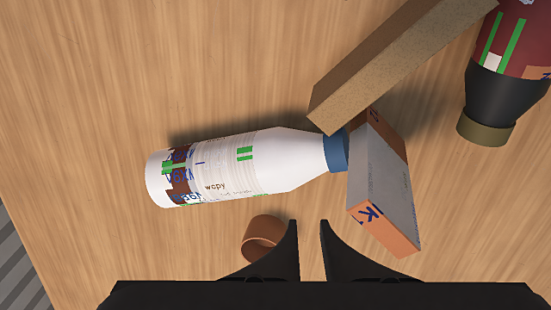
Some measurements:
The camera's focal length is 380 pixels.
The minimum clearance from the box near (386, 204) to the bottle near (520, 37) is 1.4 in.
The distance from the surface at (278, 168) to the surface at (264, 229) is 3.7 in.
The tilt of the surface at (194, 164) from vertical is 41 degrees.
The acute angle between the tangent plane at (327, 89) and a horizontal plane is 90 degrees.
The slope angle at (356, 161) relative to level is 90 degrees.
